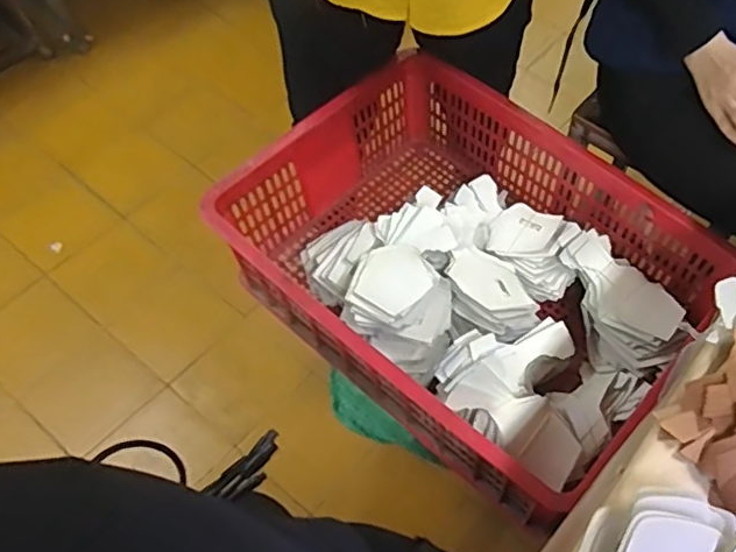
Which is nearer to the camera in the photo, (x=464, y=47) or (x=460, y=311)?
(x=460, y=311)

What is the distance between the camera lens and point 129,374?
1.401 meters

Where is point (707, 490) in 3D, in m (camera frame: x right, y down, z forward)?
(0.263, 0.167, 0.465)

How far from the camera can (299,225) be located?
1.056m

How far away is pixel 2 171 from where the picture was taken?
1673 mm

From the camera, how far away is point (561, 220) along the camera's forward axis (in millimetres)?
929

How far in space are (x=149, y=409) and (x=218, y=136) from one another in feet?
2.202

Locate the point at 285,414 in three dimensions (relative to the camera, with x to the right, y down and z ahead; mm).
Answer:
(-153, 279, 1351)

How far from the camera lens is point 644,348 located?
83.7cm

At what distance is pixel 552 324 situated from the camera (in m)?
0.877

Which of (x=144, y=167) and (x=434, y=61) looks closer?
(x=434, y=61)

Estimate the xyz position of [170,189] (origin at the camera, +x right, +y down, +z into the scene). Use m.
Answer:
(-0.428, -0.192, 1.596)

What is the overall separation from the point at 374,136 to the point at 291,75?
6.00 inches

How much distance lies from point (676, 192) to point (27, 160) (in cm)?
145.4

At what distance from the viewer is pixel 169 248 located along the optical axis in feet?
5.049

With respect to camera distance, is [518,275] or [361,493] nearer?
[518,275]

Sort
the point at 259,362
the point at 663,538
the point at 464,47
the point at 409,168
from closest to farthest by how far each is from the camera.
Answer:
the point at 663,538 → the point at 464,47 → the point at 409,168 → the point at 259,362

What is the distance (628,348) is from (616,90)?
1.228 ft

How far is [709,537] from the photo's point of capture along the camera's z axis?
0.402m

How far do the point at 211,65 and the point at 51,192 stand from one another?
1.815 ft

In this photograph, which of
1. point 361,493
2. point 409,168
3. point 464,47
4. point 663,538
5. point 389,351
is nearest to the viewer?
point 663,538

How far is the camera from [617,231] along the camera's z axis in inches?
35.87

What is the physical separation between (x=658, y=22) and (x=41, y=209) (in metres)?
1.348
